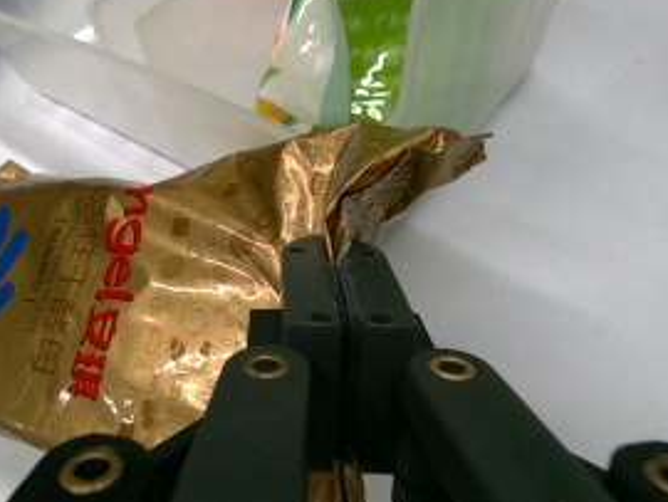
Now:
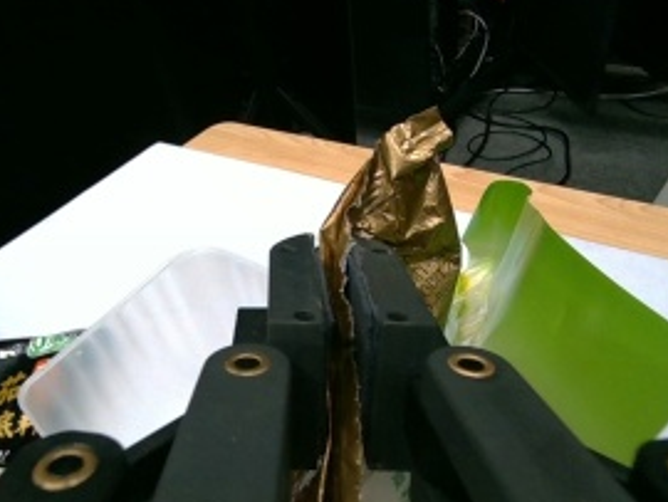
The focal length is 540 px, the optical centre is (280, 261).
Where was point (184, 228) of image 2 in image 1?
out of view
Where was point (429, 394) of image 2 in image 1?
on the gripper
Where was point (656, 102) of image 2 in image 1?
out of view
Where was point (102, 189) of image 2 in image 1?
out of view
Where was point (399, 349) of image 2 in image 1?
on the gripper
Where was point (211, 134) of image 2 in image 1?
out of view
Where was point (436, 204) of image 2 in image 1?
moved
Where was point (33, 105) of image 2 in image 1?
out of view
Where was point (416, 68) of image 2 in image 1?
out of view
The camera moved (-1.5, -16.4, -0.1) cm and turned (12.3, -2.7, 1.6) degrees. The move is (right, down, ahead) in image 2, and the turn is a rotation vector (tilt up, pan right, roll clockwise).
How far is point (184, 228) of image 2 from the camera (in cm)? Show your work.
In image 1: out of view, so can't triangulate
Depth ≈ 48.2 cm
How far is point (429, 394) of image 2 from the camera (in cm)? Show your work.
In image 1: it moves with the camera, so can't triangulate
Depth ≈ 7.0 cm
